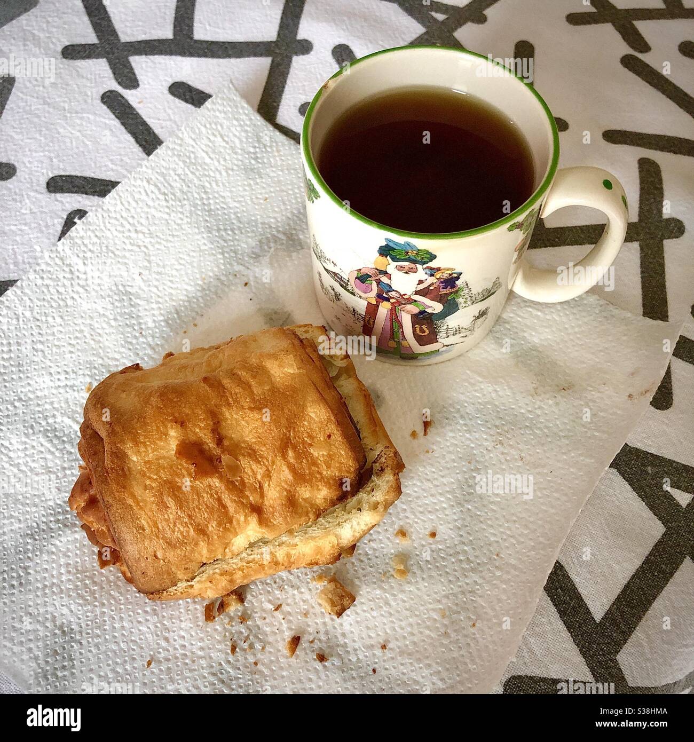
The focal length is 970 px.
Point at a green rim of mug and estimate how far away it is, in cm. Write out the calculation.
Pixel: (433, 236)
Endpoints: (301, 140), (555, 167)
Size in pixels = √((555 - 301)² + (167 - 140)²) = 255 px
Physical size ≈ 8.1 cm
Distance from the camera = focal length · physical size / size in pixels = 970 · 8.1 / 255 = 30.8 cm
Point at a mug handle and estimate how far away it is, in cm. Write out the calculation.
Pixel: (604, 249)
Endpoints: (547, 301), (608, 172)
Size in pixels = √((608 - 547)² + (301 - 172)²) = 143 px
Physical size ≈ 4.8 cm
Distance from the camera = focal length · physical size / size in pixels = 970 · 4.8 / 143 = 32.6 cm
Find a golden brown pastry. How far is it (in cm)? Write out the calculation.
Pixel: (231, 465)
Endpoints: (71, 505), (383, 427)
Size in pixels = √((383 - 71)² + (505 - 427)²) = 322 px
Physical size ≈ 10.6 cm
Distance from the camera = focal length · physical size / size in pixels = 970 · 10.6 / 322 = 31.9 cm
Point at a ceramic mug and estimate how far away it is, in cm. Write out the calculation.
Pixel: (450, 265)
Endpoints: (372, 340), (526, 85)
Size in pixels = √((526 - 372)² + (340 - 85)²) = 298 px
Physical size ≈ 10.1 cm
Distance from the camera = focal length · physical size / size in pixels = 970 · 10.1 / 298 = 32.9 cm
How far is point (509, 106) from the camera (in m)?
0.331
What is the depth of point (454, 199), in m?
0.326
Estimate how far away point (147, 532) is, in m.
0.316
